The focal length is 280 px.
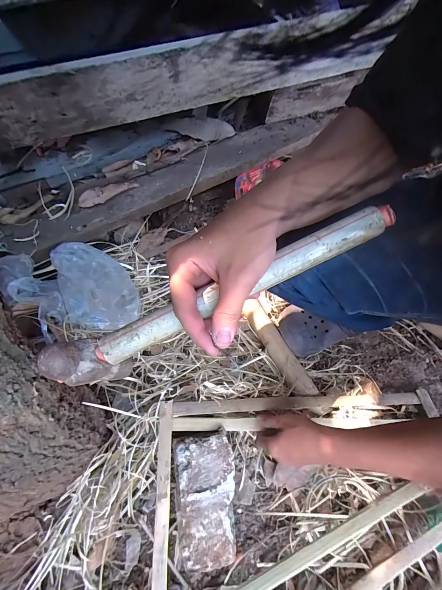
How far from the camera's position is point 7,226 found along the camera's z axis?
64.9 cm

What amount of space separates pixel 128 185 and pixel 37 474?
1.979 ft

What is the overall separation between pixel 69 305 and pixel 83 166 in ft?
1.24

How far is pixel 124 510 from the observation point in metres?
0.45

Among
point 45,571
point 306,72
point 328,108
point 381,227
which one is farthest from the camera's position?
point 328,108

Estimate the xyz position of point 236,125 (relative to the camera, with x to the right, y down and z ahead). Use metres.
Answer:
(0.048, -0.514, 0.863)

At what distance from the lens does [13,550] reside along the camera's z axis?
0.41 meters

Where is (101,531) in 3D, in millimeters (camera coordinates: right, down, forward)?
(-174, 345, 413)

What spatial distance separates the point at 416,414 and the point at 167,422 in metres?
0.48

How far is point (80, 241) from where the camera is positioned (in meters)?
0.66

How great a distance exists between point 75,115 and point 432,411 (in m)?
0.89

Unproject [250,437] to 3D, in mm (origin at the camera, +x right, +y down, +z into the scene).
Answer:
(55, 262, 521)

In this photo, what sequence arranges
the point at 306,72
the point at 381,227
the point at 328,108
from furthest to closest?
the point at 328,108 > the point at 306,72 > the point at 381,227

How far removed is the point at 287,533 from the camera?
459 mm

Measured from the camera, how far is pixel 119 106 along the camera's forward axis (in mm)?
571

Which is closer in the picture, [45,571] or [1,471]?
[1,471]

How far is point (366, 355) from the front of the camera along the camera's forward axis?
2.056ft

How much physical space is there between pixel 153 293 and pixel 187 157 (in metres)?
0.38

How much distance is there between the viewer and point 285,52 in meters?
0.62

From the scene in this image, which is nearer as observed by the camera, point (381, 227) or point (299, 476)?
point (381, 227)

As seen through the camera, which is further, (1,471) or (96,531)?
(96,531)

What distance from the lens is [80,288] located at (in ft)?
1.83

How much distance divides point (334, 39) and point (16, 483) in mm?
1009
